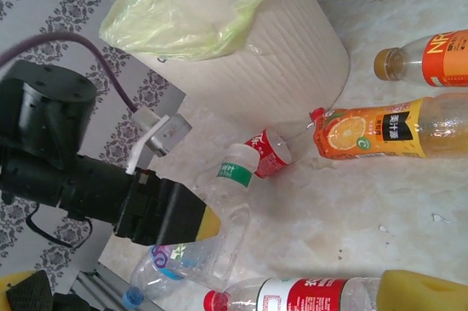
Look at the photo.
Question: Which way should the gripper drift, left or right, to bump into the orange-juice bottle at (445,59)?
Answer: Right.

Question: If you slide a card upward over the picture from the bottom, which of the gold-brown cap at (383,57) or the orange-label bottle at (385,131) disappears sooner?
Answer: The orange-label bottle.

Question: Would cropping away the left half of this picture keep the orange-label bottle at (385,131) in view?
Answer: Yes.

